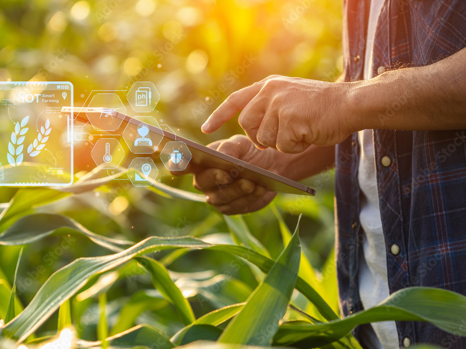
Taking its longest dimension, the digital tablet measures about 260 mm.
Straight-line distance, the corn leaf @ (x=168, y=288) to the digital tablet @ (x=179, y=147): 135 mm.
